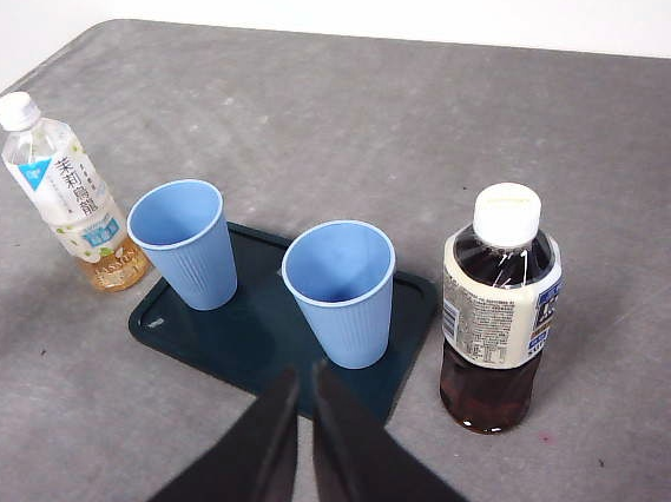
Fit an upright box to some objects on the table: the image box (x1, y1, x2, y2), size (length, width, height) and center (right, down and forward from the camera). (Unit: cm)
dark bottle with white cap: [440, 183, 561, 432]; [5.6, 4.7, 20.6]; [9.6, 5.3, 33.8] cm

